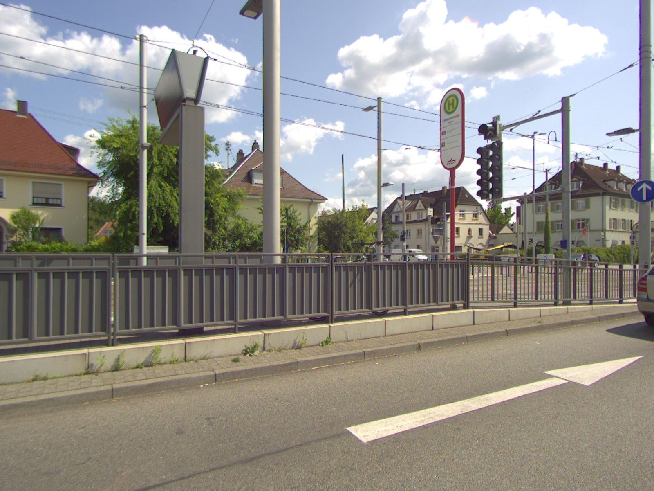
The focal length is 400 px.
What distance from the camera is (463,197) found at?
73.7m

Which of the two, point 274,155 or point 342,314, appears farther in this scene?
point 342,314

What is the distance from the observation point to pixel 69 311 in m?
4.06

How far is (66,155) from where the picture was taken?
89.3 ft

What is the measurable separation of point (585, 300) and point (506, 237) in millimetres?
70331

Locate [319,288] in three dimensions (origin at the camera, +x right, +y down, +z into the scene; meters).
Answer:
(-0.11, 0.59, 5.75)

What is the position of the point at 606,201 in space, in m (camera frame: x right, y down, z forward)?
(41.89, -6.30, 62.74)

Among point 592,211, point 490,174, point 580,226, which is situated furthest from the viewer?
point 592,211

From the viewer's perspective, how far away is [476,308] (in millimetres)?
7278

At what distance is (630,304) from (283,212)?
84.6 feet

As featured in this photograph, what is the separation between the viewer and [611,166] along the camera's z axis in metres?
76.9

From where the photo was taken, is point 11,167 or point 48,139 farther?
point 48,139

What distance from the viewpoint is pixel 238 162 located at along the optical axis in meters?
36.1

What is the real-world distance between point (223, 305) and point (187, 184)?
1490 millimetres

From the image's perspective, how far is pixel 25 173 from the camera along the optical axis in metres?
24.9

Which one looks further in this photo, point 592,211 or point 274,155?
point 592,211

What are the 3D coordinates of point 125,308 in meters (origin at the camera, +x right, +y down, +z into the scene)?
(-2.23, 0.67, 4.34)

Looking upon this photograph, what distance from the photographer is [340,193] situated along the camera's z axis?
45591mm

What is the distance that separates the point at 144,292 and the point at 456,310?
197 inches

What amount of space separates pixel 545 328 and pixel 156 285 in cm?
644

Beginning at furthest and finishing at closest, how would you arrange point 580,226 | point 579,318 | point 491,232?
1. point 491,232
2. point 580,226
3. point 579,318

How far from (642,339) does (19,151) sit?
32559 millimetres

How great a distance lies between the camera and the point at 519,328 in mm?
7181
